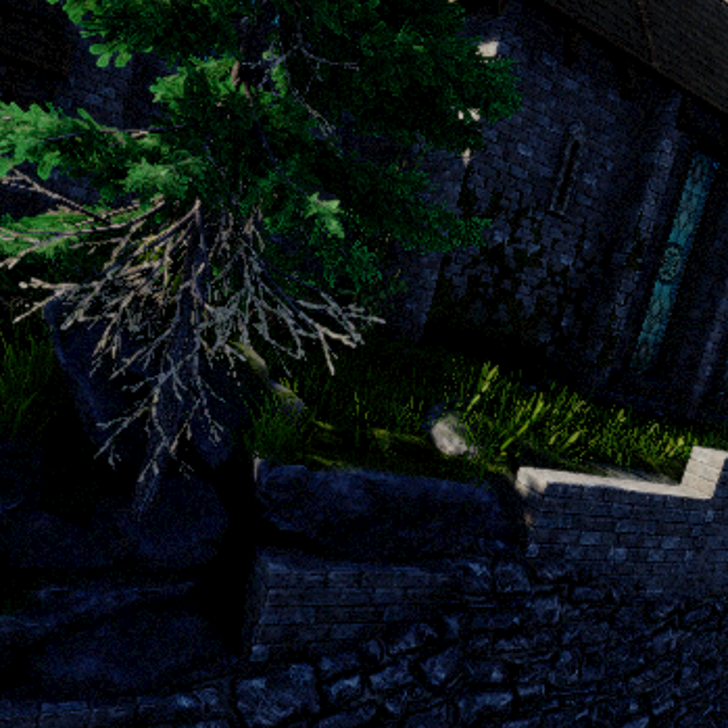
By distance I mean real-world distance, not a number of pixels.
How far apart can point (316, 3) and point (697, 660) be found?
31.1 ft

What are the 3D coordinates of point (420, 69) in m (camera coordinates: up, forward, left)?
(2.36, 5.56, -0.47)

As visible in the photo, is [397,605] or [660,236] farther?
[660,236]

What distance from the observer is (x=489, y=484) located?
7468 millimetres

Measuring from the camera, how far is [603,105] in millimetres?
12278

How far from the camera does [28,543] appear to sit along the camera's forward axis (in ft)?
20.0

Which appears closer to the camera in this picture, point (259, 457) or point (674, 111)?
point (259, 457)

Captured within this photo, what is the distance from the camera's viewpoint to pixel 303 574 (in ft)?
20.2

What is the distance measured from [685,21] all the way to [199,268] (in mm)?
12387

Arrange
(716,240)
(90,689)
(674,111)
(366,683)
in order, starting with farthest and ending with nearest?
(716,240), (674,111), (366,683), (90,689)

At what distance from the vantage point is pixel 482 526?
7276mm

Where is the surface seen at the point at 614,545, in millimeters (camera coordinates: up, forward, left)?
(-2262, 7971, -3103)

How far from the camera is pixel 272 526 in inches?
249

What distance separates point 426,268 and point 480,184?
1.66 m

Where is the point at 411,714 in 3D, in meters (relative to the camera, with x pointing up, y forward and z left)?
(-3.59, 6.58, -0.49)

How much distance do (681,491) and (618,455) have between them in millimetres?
932

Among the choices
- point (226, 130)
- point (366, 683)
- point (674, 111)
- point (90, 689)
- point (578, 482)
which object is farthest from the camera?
point (674, 111)

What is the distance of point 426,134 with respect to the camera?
21.1 ft

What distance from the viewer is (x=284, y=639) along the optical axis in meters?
6.21

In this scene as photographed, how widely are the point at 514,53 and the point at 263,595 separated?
31.4 feet

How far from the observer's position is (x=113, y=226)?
5.61 m

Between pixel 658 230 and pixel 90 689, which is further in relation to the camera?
pixel 658 230

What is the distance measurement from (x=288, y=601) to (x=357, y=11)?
16.9 feet
